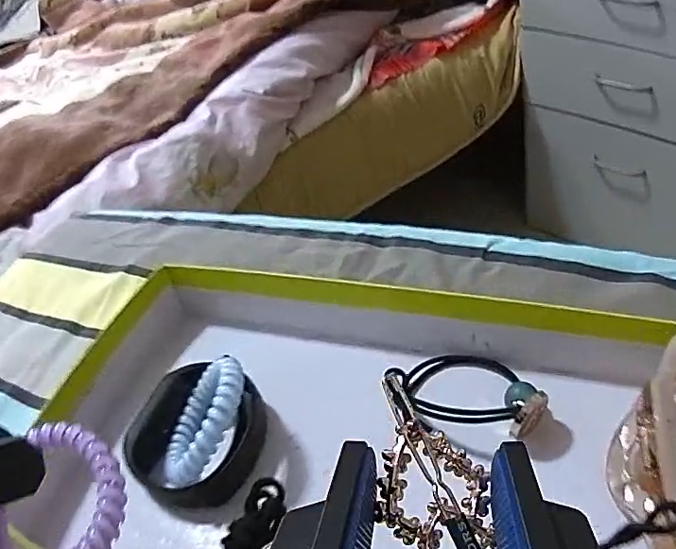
which nearer the point at (460, 366) vs the point at (165, 527)	the point at (165, 527)
foreground pick, the point at (473, 46) vs the point at (310, 382)	the point at (310, 382)
viewer distance to the point at (384, 189)	87.6 centimetres
